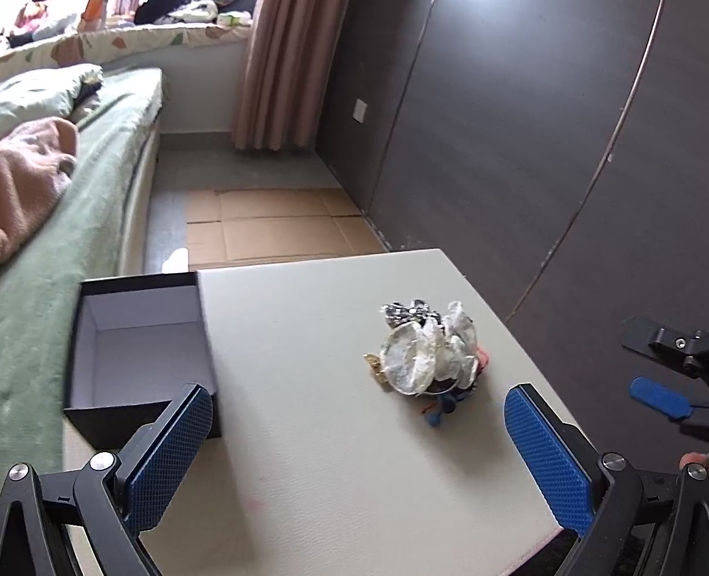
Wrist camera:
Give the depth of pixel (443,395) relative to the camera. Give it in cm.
Pixel (443,395) sits about 26.5 centimetres away.
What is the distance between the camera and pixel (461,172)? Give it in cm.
Roughly 87.0 centimetres.
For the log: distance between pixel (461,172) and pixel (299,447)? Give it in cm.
They're about 83.3 centimetres apart.
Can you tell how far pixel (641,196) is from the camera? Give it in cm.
Estimated at 44.9 centimetres.
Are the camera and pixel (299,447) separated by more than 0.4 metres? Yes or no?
no
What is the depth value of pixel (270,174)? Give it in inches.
I'd estimate 58.7 inches.
